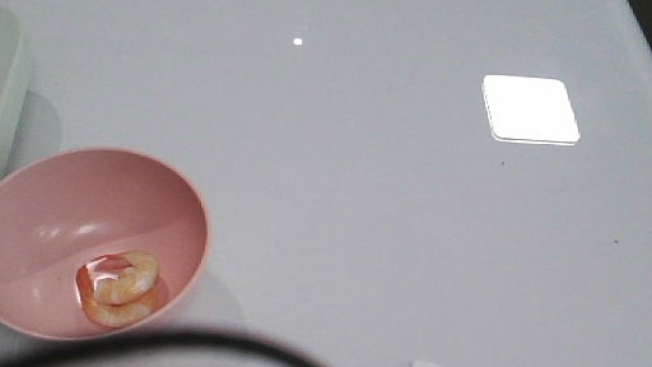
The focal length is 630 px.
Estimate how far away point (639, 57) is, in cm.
58.8
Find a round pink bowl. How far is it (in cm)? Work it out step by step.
Position in the image: (77, 207)
Edge pixels: (65, 152), (104, 334)
Size in the image = √((104 − 65)² + (334 − 152)²) = 186 px
Physical size ≈ 11.4 cm
Depth = focal length × physical size / size in the image = 630 × 11.4 / 186 = 38.6 cm
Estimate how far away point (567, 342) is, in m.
0.414
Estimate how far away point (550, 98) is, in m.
0.546
